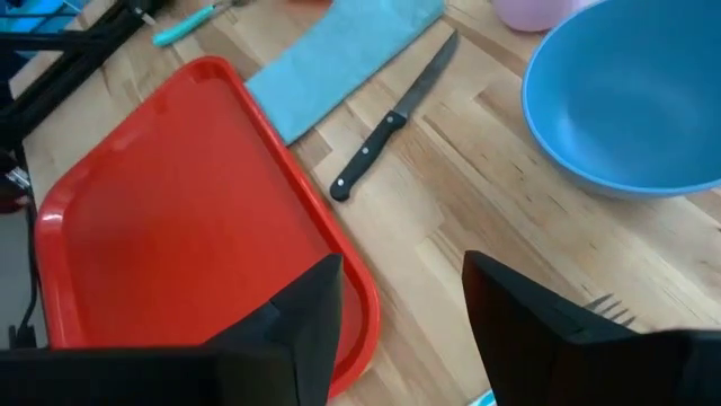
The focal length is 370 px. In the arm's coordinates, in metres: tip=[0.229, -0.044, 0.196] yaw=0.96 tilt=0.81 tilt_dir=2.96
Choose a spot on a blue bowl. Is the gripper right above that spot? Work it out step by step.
Blue bowl: pixel (622, 80)
Going straight down, the gripper lands at: (486, 314)
Offset right in the picture ≈ 0.125 m
Offset up in the picture ≈ 0.174 m
Picture right, in the arm's axes = (cos(yaw), sin(yaw)) = (cos(0.96), sin(0.96)) = (0.574, 0.819)
Picture up, in the arm's axes = (-sin(yaw), cos(yaw)) = (-0.819, 0.574)
Move = offset right × picture right + offset up × picture up = 0.125 × (0.574, 0.819) + 0.174 × (-0.819, 0.574) = (-0.071, 0.202) m
New position = tip + move = (0.229, -0.044) + (-0.071, 0.202) = (0.158, 0.158) m
Distance to move = √((-0.071)² + 0.202²) = 0.214 m
Lined up (within 0.02 m)? 0.214 ≥ 0.02, so no
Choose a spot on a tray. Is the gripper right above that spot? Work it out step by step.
Tray: pixel (186, 221)
Going straight down, the gripper lands at: (486, 314)
Offset right in the picture ≈ -0.322 m
Offset up in the picture ≈ 0.111 m
Picture right, in the arm's axes = (cos(yaw), sin(yaw)) = (cos(0.96), sin(0.96)) = (0.574, 0.819)
Picture up, in the arm's axes = (-sin(yaw), cos(yaw)) = (-0.819, 0.574)
Move = offset right × picture right + offset up × picture up = -0.322 × (0.574, 0.819) + 0.111 × (-0.819, 0.574) = (-0.276, -0.200) m
New position = tip + move = (0.229, -0.044) + (-0.276, -0.200) = (-0.047, -0.244) m
Distance to move = √((-0.276)² + (-0.200)²) = 0.341 m
Lined up (within 0.02 m)? 0.341 ≥ 0.02, so no
